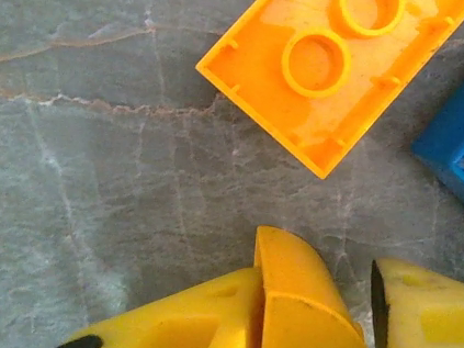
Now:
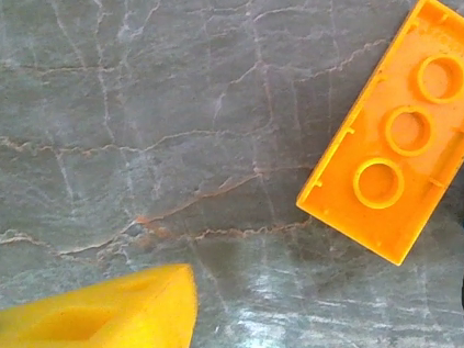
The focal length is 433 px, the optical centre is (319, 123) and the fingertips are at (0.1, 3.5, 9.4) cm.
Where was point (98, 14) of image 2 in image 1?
out of view
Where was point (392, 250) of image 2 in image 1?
[317, 157]
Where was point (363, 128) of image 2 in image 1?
out of view
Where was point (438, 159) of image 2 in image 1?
[399, 51]
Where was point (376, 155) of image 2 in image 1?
[320, 25]
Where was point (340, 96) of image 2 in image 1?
out of view
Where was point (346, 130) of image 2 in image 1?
out of view
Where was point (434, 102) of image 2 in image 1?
out of view
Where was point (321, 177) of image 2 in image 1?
[239, 35]
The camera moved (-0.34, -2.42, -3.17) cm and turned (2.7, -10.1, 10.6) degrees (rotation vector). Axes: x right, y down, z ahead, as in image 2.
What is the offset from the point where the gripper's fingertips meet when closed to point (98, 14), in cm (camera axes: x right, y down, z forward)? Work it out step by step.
In image 1: out of view, so can't triangulate
Depth ≈ 12.2 cm
Right of the camera = (x - centre x) * depth / focal length = (98 - 319) * 12.2 / 433 = -6.2 cm
Down from the camera = (y - centre y) * depth / focal length = (14 - 123) * 12.2 / 433 = -3.1 cm
From the fingertips = (right, down, depth) - fingertips = (-6.2, -3.1, 12.2) - (0.1, 3.5, 9.4) = (-6.3, -6.6, 2.8) cm
Between the fingers? no
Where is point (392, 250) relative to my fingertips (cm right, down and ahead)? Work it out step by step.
In image 1: (317, 157)
Lens distortion: small
Without the rotation = (317, 157) rotated by (-2.7, 10.1, -10.6) degrees = (402, 171)
Disparity in y = 171 - 250 = -79 px
Pixels from centre = 171 - 123 = 48 px
Depth = (focal length * move down - pixels from centre * move ahead) / disparity = (433 * (-2.42) - 48 * (-3.17)) / (-79) = (-1047.86 - (-152.16)) / (-79) = -895.7 / (-79) = 11.3 cm
Right of the camera = (x - centre x) * depth / focal length = (392 - 319) * 11.3 / 433 = 1.9 cm
Down from the camera = (y - centre y) * depth / focal length = (250 - 123) * 11.3 / 433 = 3.3 cm
From the fingertips = (right, down, depth) - fingertips = (1.9, 3.3, 11.3) - (0.1, 3.5, 9.4) = (1.8, -0.2, 1.9) cm
Between the fingers? no
